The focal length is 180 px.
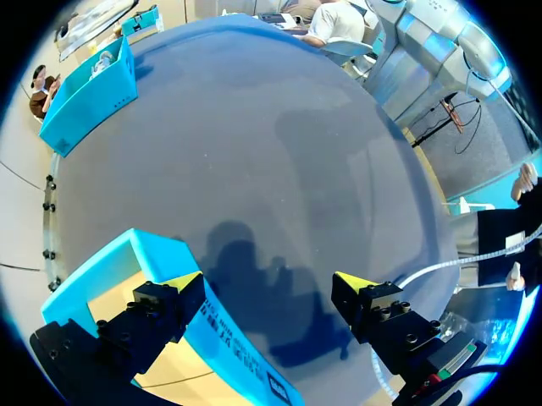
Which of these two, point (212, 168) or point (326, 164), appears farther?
point (326, 164)

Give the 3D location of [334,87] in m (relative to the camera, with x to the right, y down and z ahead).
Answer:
(0.185, -0.344, 0.407)

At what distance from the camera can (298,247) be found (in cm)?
27.8

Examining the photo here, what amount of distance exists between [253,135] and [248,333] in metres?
0.35

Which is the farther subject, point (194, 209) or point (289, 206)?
point (289, 206)

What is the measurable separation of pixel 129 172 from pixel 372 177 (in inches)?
19.66

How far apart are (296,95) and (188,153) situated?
28.6 centimetres

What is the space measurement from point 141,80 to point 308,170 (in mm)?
554

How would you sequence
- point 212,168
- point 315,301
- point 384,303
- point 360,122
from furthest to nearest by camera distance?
point 360,122 → point 212,168 → point 315,301 → point 384,303

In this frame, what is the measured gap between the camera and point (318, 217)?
29.7cm

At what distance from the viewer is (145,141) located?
284 mm

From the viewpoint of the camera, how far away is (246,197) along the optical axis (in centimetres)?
28.7

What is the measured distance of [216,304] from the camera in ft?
0.70

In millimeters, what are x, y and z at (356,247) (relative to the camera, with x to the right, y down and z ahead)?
(159, 74, 294)

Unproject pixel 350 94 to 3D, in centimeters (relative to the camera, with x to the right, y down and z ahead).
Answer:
(23.7, -33.2, 41.2)

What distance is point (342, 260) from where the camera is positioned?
284 mm

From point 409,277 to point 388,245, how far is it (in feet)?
0.38

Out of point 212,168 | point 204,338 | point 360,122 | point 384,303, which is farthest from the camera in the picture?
point 360,122

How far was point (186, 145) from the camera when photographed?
11.60 inches

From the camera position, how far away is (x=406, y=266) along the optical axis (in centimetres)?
30.2

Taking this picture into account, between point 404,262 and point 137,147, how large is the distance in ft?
2.04

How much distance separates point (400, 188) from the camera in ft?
1.15

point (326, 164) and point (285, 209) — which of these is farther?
point (326, 164)
